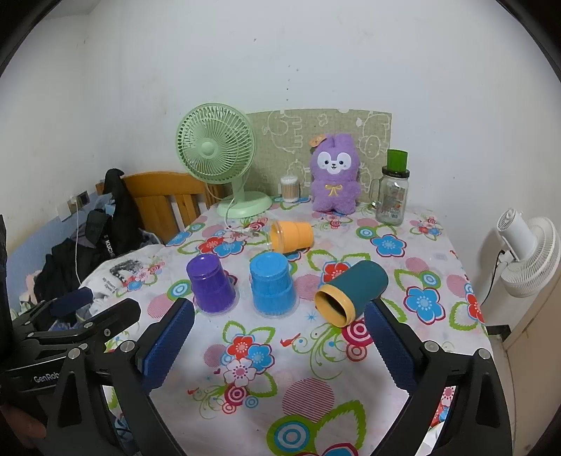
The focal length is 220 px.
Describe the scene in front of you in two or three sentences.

A table covered with a colourful flower-patterned cloth holds several cups, some upright and some lying on their sides. Towards the back are a pale green fan, a purple soft toy and a clear jar with a green lid. A wooden chair stands behind the table, and a white fan is off to the right.

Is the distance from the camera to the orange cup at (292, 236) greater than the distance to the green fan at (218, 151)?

nope

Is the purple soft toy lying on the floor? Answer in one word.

No

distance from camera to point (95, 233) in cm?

75.5 cm

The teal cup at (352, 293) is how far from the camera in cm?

26.3 cm

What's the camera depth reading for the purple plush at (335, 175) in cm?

53.1 cm

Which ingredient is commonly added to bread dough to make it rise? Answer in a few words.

Yeast

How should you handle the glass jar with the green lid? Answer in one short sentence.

Grip it gently but firmly around its body and keep it upright, since glass can break.

